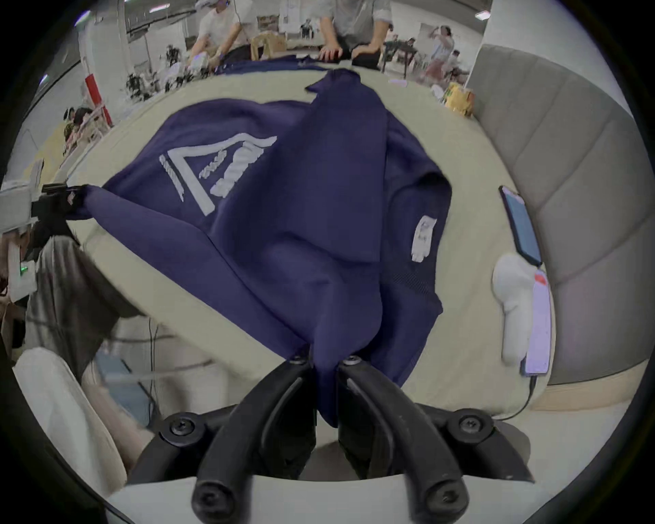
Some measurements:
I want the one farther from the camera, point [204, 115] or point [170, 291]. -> Point [204, 115]
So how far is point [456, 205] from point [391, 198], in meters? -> 0.118m
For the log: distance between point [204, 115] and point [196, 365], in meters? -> 0.419m
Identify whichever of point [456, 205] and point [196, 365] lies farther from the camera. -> Point [456, 205]
